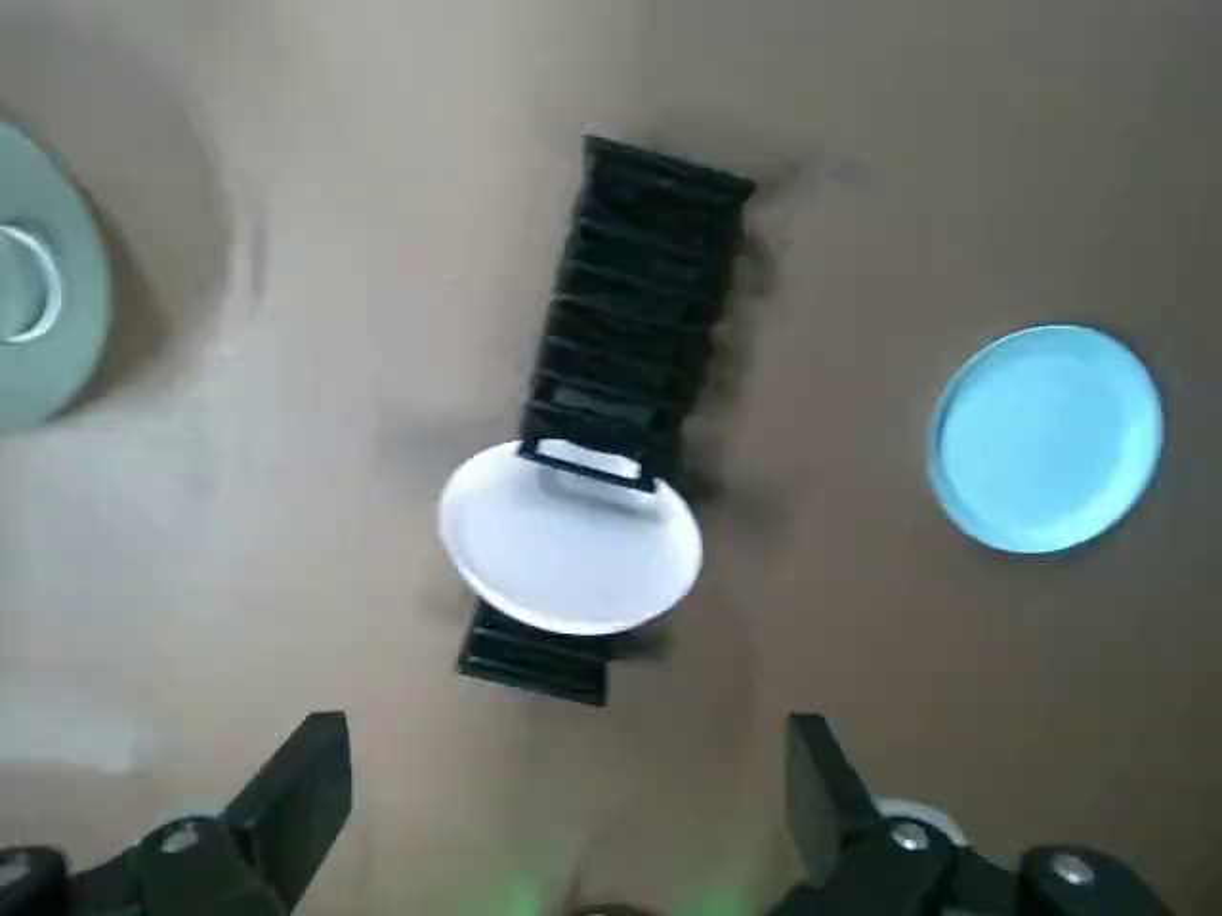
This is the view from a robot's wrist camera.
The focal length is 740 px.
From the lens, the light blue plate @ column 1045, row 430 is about 59.5 cm away.
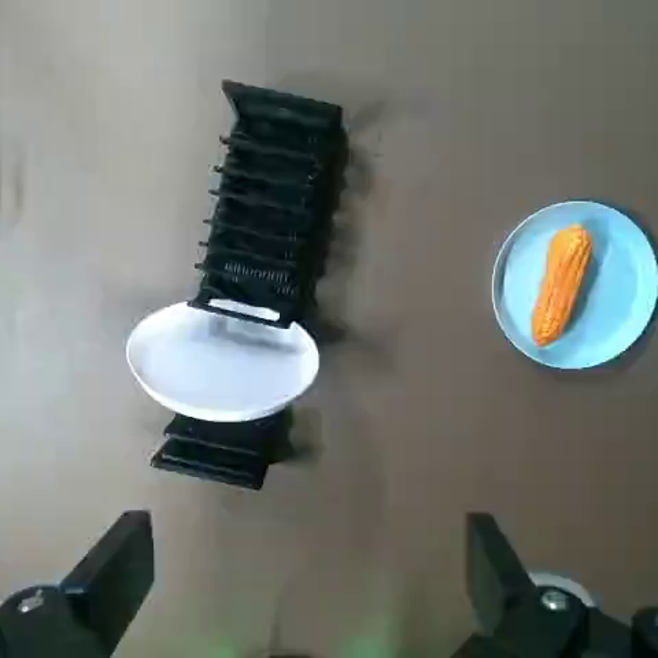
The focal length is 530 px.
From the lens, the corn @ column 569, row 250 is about 55.4 cm away.
